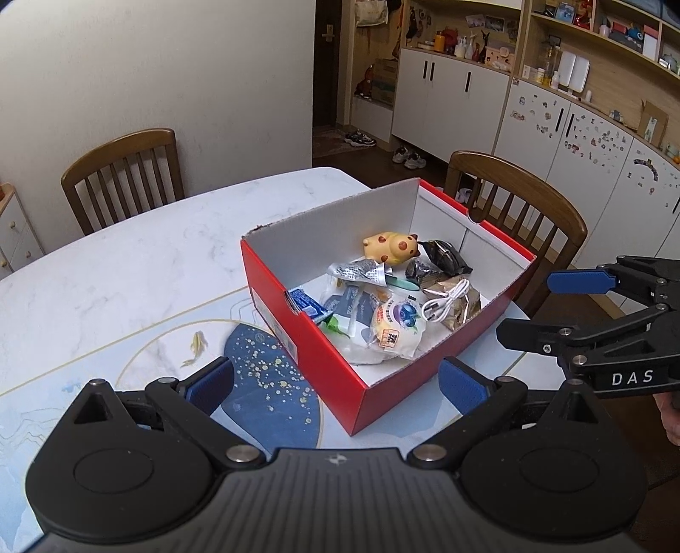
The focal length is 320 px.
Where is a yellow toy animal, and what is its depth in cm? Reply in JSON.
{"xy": [393, 248], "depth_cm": 41.5}
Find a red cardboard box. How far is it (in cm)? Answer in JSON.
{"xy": [287, 254], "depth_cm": 37.5}
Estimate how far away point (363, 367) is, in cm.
33.8
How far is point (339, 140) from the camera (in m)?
2.746
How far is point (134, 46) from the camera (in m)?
0.664
